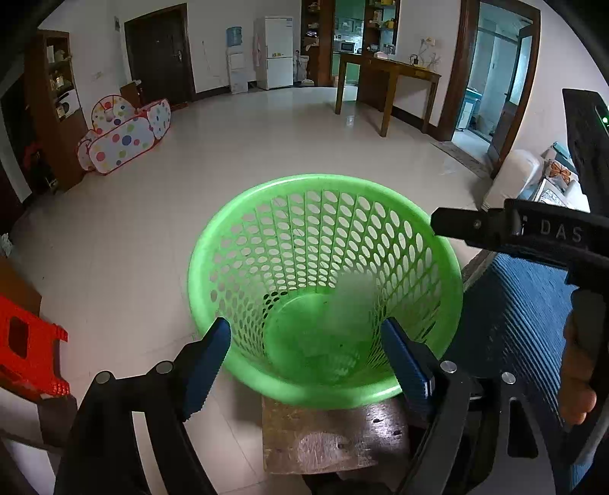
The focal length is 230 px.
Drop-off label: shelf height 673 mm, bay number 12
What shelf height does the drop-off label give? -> The label gives a shelf height of 673 mm.
Straight-line distance, the spot at (277, 149) to the basket at (323, 289) in meters? A rough figure will do. -> 1.6 metres
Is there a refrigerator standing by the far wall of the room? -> Yes, there is.
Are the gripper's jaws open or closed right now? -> The gripper is open, with a wide gap between its two fingers.
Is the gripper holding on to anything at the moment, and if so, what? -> It doesn't seem to be gripping anything, though its fingers are in front of a green plastic basket.
Nearer to camera: the basket at (323, 289), or the spot at (170, 345)? -> the basket at (323, 289)
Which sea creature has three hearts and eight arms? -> An octopus
